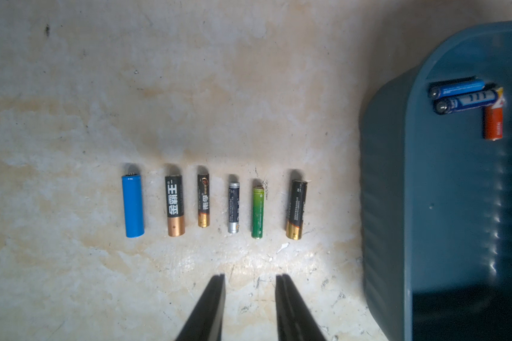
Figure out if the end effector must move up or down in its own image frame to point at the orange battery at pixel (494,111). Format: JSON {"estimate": "up"}
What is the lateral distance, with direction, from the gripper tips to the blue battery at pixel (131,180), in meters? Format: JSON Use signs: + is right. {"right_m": -0.100}
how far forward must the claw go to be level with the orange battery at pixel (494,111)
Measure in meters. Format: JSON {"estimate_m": 0.119}
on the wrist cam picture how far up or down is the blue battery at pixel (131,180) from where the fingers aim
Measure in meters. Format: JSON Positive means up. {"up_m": 0.008}
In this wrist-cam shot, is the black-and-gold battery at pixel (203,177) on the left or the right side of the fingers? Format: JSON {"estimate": "left"}
